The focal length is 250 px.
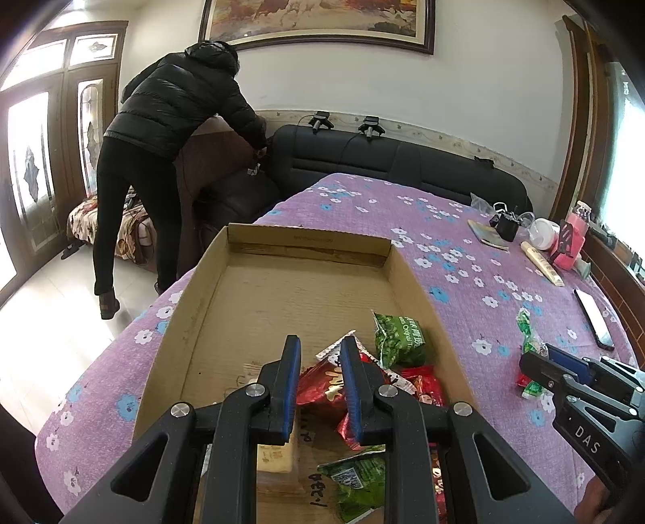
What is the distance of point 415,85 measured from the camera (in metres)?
1.186

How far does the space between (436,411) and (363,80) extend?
1.850 m

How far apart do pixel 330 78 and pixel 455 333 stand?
5.926ft

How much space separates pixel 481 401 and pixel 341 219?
1.100ft

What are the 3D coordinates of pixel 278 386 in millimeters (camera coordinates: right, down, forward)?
(-14, 38, 80)

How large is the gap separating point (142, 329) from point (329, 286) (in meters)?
0.195

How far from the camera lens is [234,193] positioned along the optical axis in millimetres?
1174

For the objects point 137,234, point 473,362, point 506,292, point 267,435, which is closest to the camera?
point 267,435

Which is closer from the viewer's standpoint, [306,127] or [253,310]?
[253,310]

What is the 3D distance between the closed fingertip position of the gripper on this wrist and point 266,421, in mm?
66

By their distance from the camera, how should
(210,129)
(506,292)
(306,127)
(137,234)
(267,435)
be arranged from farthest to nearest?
(306,127), (137,234), (210,129), (506,292), (267,435)

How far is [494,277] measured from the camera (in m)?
0.324

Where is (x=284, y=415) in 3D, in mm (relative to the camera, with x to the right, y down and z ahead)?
(-11, 43, 69)

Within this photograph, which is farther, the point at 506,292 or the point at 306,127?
the point at 306,127

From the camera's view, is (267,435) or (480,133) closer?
(267,435)

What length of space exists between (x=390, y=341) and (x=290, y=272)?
137mm

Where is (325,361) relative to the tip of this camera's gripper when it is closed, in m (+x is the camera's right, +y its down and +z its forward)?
(0.005, 0.023, 0.034)

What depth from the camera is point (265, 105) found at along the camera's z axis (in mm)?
1515

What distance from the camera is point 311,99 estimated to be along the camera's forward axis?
4.672 ft

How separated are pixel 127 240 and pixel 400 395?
1.647 meters

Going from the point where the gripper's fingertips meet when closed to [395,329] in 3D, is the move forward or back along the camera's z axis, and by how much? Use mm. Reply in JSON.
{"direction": "forward", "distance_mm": 52}

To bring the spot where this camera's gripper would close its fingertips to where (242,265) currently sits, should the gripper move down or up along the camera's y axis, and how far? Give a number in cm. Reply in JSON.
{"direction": "up", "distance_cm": 4.9}

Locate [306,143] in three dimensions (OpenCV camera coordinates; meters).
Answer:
(-0.079, -0.847, 1.391)

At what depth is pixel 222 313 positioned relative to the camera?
8.27 inches

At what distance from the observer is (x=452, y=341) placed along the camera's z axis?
219 millimetres

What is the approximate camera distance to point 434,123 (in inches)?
50.86

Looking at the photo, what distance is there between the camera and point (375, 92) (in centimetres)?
129.3
